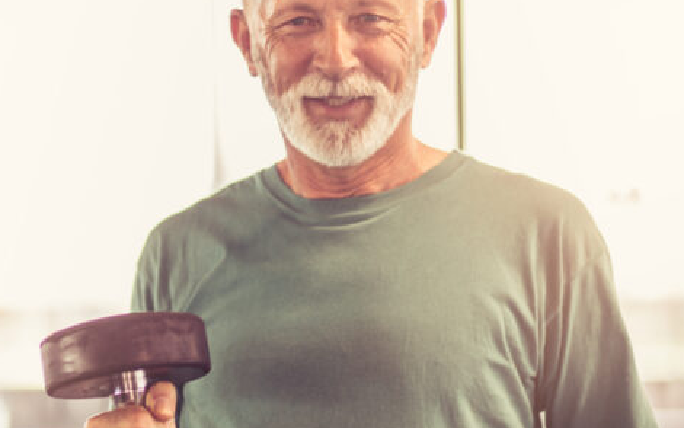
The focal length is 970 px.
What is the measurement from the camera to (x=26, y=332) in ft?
14.7

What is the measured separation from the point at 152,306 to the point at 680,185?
368cm

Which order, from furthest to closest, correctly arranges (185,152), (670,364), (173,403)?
(670,364) → (185,152) → (173,403)

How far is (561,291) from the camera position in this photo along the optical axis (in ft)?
3.71

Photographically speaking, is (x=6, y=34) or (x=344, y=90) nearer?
(x=344, y=90)

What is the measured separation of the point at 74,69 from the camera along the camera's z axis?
4316 mm

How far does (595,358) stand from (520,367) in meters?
0.09

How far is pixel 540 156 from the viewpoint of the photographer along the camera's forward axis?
14.1 feet

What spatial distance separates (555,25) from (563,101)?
34 cm

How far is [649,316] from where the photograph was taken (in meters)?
4.53

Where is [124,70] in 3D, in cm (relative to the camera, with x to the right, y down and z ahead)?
(-96, -63, 424)

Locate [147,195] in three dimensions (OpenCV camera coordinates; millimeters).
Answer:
(-859, -82, 4239)

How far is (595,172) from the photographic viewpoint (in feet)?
14.4

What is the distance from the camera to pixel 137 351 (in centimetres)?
100

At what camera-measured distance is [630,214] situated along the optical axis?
4.44 metres

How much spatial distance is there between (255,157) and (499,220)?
2.20m

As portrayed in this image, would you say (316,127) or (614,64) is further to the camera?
(614,64)

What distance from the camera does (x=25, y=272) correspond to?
4.35m

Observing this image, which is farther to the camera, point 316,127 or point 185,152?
point 185,152

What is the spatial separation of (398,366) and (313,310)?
11 centimetres

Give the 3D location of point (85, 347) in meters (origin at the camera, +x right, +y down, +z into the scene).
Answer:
(-0.28, 0.14, 1.02)

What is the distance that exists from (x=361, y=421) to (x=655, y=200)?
3670mm

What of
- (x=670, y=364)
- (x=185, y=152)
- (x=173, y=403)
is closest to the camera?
(x=173, y=403)
